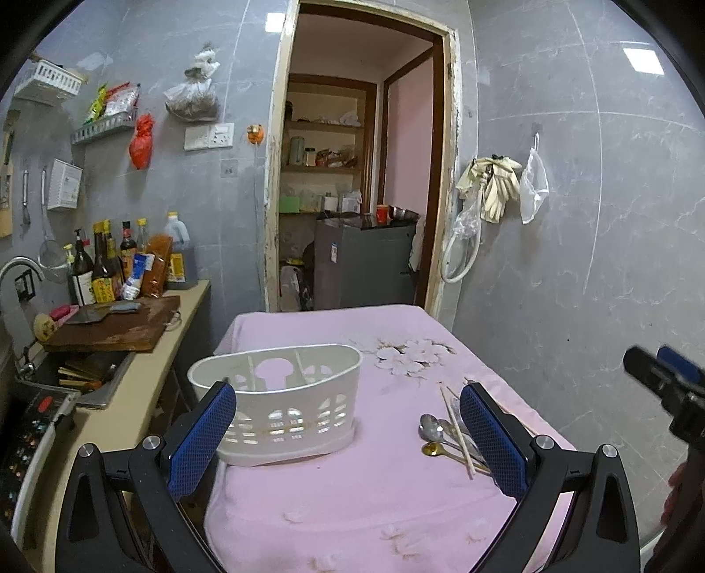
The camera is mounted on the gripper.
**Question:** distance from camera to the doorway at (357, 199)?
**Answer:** 208.8 centimetres

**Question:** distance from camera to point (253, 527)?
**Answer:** 19.6 centimetres

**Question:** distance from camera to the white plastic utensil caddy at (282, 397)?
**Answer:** 24.4 centimetres

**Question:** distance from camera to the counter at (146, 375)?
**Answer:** 37.7 centimetres

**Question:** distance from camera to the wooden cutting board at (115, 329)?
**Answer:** 44.7 centimetres

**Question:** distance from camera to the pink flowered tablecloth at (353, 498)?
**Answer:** 24.5 centimetres

